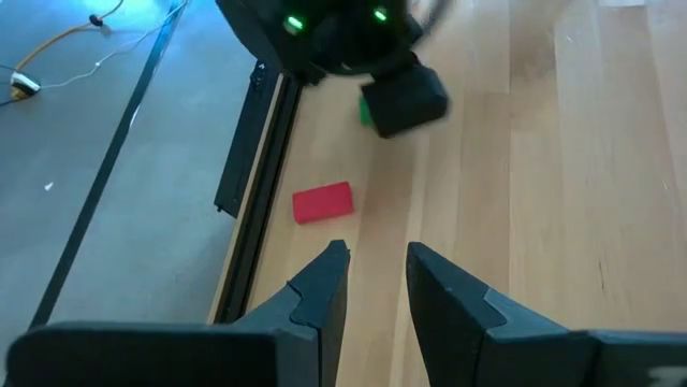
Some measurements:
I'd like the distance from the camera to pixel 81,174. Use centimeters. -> 158.0 centimeters
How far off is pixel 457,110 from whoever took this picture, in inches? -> 15.1 inches
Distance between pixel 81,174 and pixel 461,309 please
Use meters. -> 1.963 meters
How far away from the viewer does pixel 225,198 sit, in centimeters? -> 80.8 centimeters
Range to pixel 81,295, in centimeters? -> 132.9 centimeters
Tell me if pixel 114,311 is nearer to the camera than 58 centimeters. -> nope
